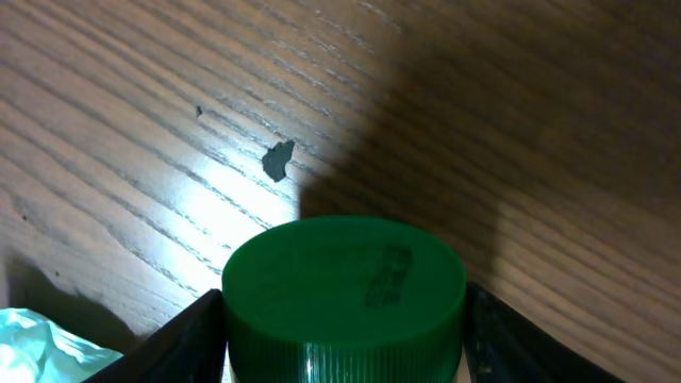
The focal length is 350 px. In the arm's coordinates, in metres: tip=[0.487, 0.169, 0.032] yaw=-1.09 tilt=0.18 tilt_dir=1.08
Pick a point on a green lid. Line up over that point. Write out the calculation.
Green lid: at (344, 285)
Spot straight below the gripper: (348, 250)
Error right in the image ≈ 0.003 m
Error up in the image ≈ 0.016 m, after correcting for the viewing angle (in raw pixels, the point is below the landing spot)
Image right, in the arm's axes = (cos(yaw), sin(yaw)) = (cos(-1.09), sin(-1.09)) = (0.462, -0.887)
Image up, in the arm's axes = (-sin(yaw), cos(yaw)) = (0.887, 0.462)
Move = error right × image right + error up × image up = 0.003 × (0.462, -0.887) + 0.016 × (0.887, 0.462) = (0.016, 0.005) m
Target = tip + move = (0.487, 0.169) + (0.016, 0.005) = (0.503, 0.174) m
Distance to move = √(0.016² + 0.005²) = 0.017 m
Lined up before moving (within 0.02 m)? 0.017 < 0.02, so yes
